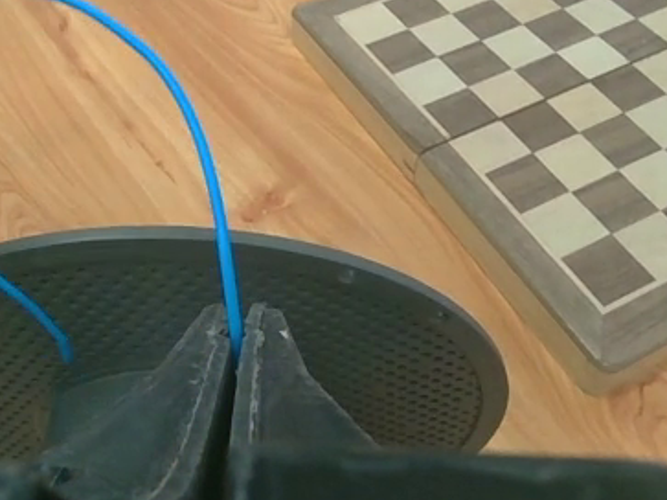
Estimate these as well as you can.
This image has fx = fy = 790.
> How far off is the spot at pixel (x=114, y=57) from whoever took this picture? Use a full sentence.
Seen from the camera, the spot at pixel (x=114, y=57) lies at a depth of 493 millimeters.
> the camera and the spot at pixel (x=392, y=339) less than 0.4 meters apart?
yep
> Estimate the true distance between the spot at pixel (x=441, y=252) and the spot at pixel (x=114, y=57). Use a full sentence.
Going straight from the spot at pixel (x=441, y=252) to the spot at pixel (x=114, y=57) covers 246 millimeters.
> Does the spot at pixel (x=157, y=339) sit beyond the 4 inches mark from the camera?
yep
